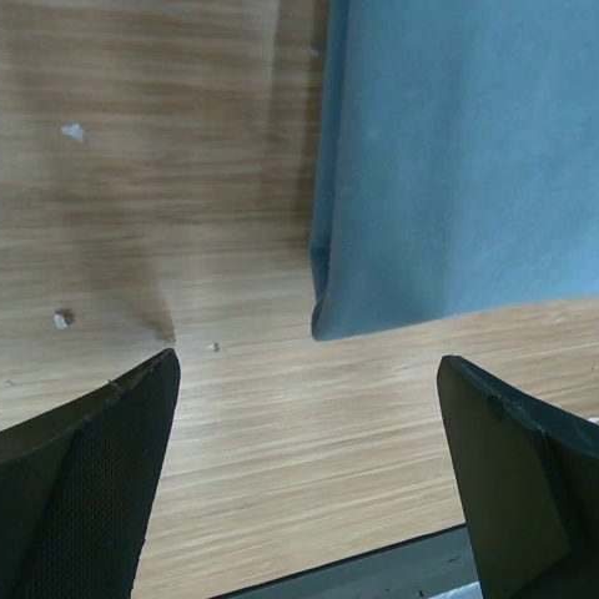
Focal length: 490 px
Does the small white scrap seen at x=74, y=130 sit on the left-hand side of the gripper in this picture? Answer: Yes.
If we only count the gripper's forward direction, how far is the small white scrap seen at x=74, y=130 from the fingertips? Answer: About 1.7 cm.
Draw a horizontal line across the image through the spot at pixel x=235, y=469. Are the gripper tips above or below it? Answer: Above.
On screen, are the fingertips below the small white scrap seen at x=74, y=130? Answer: Yes.
